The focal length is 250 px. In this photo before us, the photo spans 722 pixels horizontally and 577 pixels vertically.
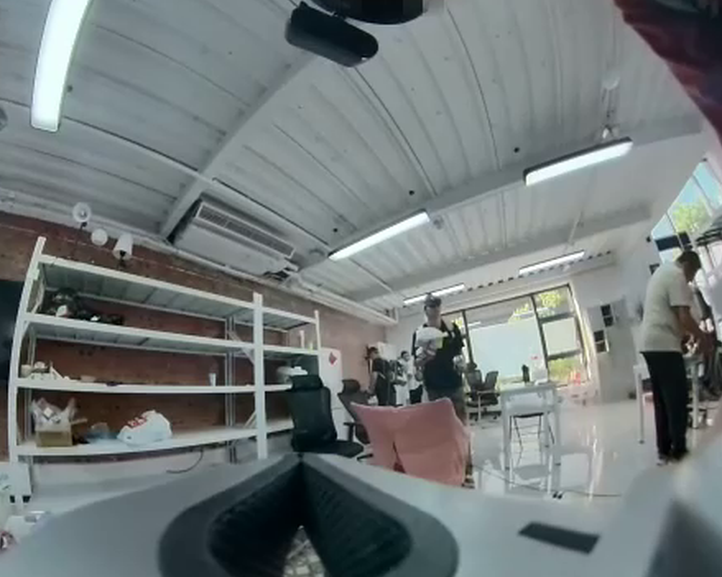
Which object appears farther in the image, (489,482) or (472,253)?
(472,253)

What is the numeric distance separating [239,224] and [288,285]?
1.497 metres

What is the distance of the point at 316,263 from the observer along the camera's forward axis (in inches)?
139.09

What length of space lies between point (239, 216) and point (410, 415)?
233.4 cm

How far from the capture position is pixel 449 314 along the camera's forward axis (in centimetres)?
631.1

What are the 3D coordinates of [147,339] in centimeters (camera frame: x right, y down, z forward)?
(-166.2, 35.0, 145.8)

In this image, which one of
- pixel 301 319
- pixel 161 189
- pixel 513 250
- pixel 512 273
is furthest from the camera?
pixel 512 273

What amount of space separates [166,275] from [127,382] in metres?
1.214

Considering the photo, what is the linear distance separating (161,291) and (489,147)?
321.7 cm

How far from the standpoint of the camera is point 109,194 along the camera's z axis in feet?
5.356

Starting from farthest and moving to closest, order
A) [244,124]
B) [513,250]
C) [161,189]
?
1. [513,250]
2. [161,189]
3. [244,124]

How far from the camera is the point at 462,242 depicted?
3912mm

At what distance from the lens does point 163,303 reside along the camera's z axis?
1.876 m

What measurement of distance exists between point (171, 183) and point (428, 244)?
338.2 centimetres

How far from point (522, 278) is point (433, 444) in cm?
563.1

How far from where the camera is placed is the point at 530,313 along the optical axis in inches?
213.07

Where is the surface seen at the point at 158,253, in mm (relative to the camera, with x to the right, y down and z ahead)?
(-2142, -466, 2144)

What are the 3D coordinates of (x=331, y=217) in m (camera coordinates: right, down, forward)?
(-0.331, -0.843, 2.934)

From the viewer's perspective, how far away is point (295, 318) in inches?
115.09

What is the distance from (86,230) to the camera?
149.7cm

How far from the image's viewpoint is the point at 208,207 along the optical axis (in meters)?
2.007

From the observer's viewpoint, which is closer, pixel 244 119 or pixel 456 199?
pixel 244 119

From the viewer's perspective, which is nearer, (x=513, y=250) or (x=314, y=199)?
(x=314, y=199)
